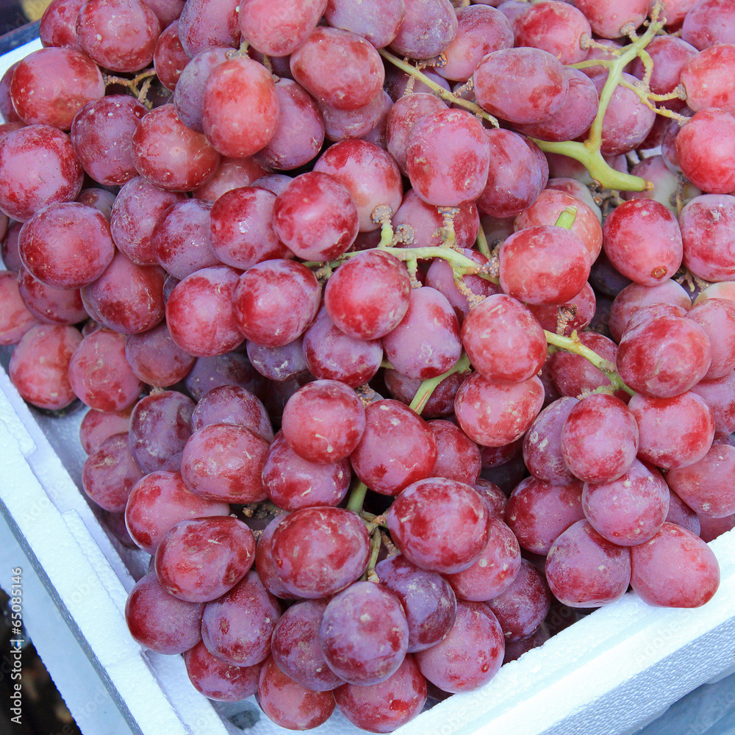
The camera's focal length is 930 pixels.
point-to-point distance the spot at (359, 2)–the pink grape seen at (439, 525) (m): 0.14
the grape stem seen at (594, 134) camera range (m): 0.28
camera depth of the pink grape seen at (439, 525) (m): 0.23
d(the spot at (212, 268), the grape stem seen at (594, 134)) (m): 0.12
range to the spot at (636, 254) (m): 0.27
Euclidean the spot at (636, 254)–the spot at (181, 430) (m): 0.14
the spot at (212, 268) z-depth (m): 0.25
